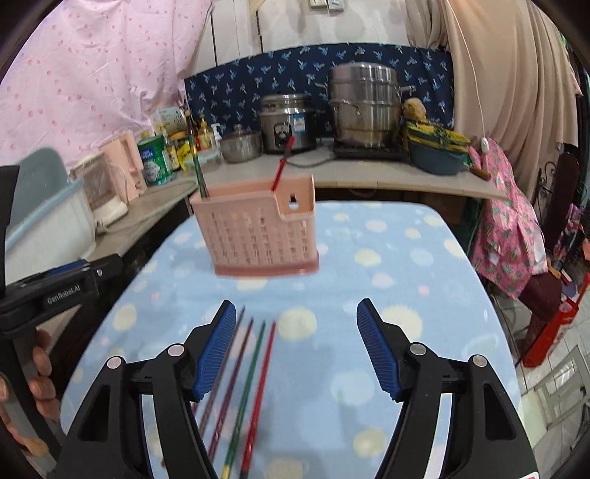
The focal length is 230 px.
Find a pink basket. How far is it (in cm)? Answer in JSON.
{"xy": [257, 231], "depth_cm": 32.9}
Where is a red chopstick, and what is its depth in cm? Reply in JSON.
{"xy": [259, 398], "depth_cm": 21.2}
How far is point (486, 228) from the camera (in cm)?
63.6
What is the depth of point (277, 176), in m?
0.336
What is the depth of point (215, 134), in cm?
102.7
